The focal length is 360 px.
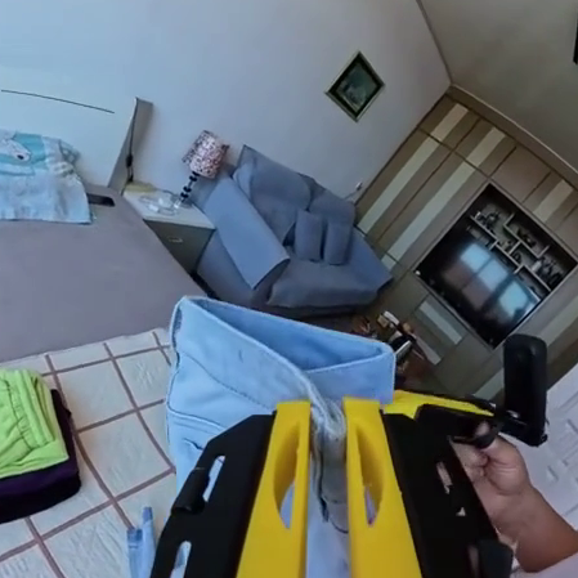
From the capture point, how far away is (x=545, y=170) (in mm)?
3208

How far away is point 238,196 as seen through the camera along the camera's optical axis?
7.554 ft

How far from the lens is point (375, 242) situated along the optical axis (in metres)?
4.035

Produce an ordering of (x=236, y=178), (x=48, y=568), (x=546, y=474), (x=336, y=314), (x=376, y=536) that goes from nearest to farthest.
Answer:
(x=376, y=536)
(x=48, y=568)
(x=546, y=474)
(x=236, y=178)
(x=336, y=314)

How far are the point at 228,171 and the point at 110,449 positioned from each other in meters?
2.127

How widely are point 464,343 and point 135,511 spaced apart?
3.658 metres

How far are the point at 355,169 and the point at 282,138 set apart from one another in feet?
3.900

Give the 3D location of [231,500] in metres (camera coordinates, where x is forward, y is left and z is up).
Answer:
(0.074, 0.015, -0.048)

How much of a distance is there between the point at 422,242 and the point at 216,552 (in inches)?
159.88

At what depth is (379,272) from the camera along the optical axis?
12.037 feet

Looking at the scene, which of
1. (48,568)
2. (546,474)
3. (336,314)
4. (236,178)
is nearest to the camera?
(48,568)

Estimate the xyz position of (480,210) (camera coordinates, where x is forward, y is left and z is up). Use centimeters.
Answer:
(361.9, -200.1, 95.4)

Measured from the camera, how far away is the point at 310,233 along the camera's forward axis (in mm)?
3098

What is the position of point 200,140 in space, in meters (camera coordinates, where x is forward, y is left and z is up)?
(2.193, 0.540, 0.934)

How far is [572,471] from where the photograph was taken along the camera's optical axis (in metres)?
1.570

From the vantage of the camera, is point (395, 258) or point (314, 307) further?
point (395, 258)

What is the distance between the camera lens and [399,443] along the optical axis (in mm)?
91

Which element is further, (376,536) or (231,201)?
(231,201)

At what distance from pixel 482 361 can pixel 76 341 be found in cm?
365.3

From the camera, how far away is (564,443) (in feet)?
5.432

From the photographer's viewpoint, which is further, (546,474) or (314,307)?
(314,307)

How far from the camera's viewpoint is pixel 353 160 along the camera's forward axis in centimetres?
356.2

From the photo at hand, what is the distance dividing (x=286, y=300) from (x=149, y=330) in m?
1.396
